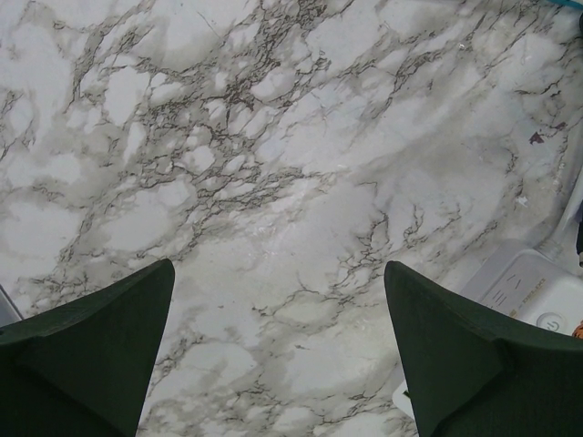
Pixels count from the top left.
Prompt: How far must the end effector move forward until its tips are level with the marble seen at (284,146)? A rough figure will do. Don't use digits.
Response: one hundred sixty-three millimetres

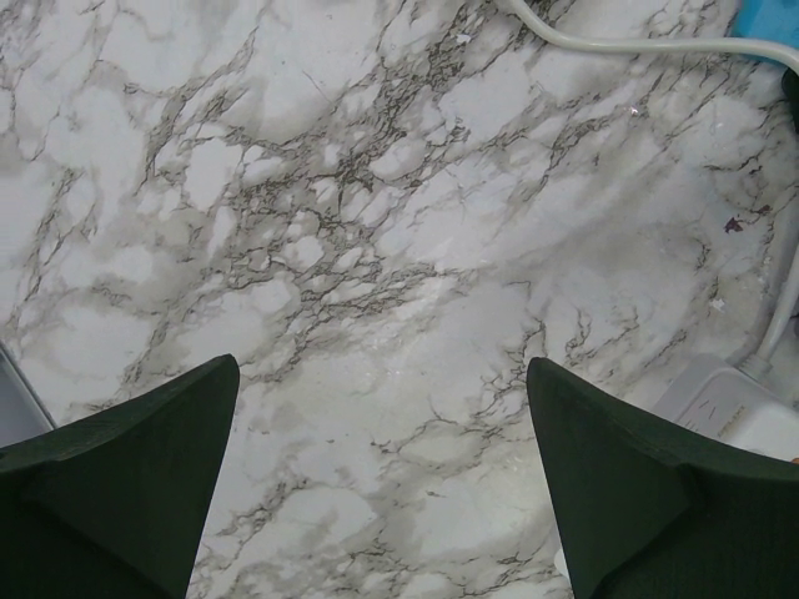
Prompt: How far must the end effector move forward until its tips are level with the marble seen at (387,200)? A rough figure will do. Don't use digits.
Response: one hundred eighty-five millimetres

